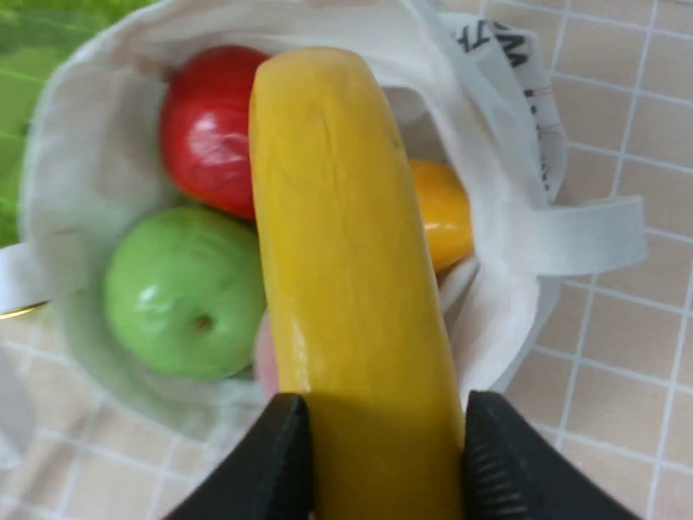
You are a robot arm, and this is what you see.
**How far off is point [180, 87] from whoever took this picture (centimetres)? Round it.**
26

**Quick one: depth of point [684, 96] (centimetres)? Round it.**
39

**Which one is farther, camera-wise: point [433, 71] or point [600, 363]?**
point [600, 363]

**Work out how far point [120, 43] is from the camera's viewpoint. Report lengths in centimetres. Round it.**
23

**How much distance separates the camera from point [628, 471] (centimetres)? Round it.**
34

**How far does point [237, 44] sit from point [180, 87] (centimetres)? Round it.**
3

